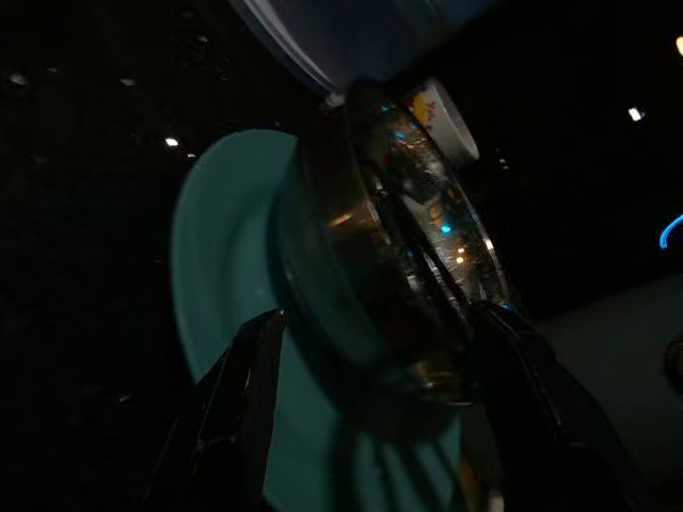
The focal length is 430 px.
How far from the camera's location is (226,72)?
0.829 ft

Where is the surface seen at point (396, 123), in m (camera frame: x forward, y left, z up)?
(0.242, -0.030, 0.071)

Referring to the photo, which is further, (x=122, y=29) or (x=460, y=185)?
(x=460, y=185)

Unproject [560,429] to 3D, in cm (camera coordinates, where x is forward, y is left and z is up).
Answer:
(6.7, -3.4, -2.8)

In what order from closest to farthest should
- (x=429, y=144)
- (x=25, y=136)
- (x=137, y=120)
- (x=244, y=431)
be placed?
(x=244, y=431)
(x=25, y=136)
(x=137, y=120)
(x=429, y=144)

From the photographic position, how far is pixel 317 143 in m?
0.163

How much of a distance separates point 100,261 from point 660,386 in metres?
0.299

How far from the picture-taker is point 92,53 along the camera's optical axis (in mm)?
172

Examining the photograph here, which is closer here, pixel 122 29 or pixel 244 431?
pixel 244 431

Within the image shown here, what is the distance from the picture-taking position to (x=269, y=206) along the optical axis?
20.9 cm

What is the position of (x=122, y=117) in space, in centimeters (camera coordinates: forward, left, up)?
(16.9, 8.8, 5.2)

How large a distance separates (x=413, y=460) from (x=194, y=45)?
0.801 feet

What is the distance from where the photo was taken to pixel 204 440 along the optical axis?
0.067 metres

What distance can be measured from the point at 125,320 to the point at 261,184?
0.094 meters

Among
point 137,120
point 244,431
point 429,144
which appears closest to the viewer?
point 244,431

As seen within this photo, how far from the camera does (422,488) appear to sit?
195mm

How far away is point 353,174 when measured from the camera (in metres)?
0.143

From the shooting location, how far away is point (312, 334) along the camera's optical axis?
0.620ft

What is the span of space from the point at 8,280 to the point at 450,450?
8.36 inches

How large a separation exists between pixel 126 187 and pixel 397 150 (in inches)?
5.92

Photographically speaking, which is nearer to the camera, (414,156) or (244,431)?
(244,431)

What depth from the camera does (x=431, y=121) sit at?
1.242 ft

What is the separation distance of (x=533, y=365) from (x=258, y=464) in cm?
5.4
